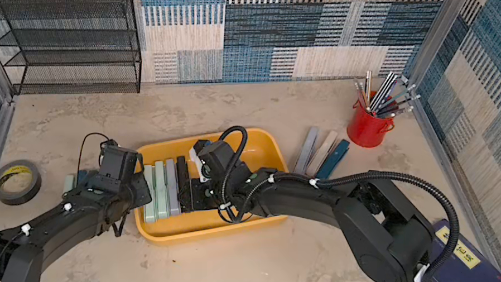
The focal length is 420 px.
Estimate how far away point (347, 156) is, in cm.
106.7
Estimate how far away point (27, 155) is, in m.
1.09
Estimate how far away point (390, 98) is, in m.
1.04
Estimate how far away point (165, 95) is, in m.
1.22
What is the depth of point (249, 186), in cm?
72.6
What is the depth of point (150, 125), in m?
1.15
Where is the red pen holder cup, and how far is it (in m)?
(365, 129), 1.051 m
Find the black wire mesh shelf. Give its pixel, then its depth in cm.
(49, 29), 111.9 cm
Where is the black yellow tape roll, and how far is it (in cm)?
(15, 183), 103.0 cm
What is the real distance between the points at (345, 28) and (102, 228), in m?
0.84
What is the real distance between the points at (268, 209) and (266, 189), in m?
0.04
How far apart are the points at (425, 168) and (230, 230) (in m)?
0.54
